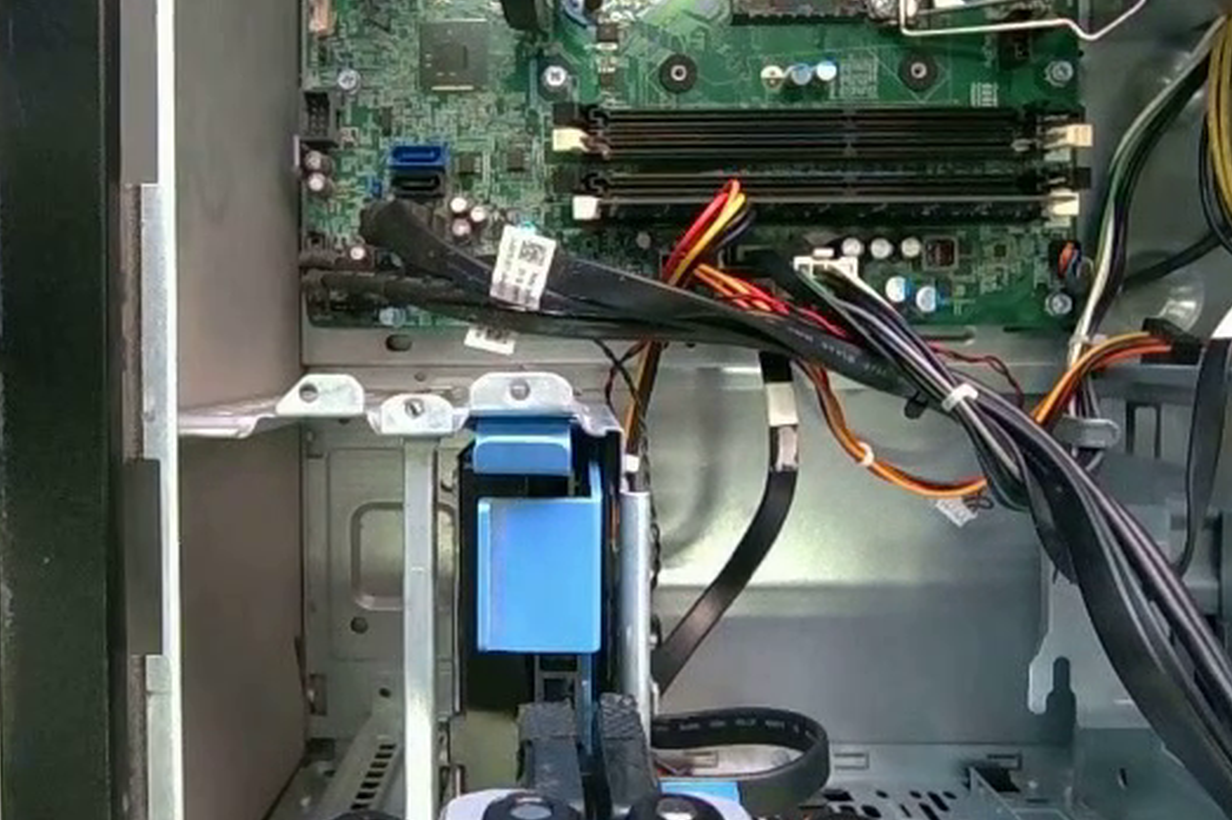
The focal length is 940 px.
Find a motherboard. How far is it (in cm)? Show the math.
Location: (597, 5)
Endpoints: (305, 57), (1077, 57)
Size in pixels = 1077 - 305 = 772 px
Actual size ≈ 24.3 cm
Distance = focal length · actual size / size in pixels = 940 · 24.3 / 772 = 29.6 cm
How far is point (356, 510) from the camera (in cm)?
31.4
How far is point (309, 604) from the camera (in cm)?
31.4
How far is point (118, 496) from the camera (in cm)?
14.7
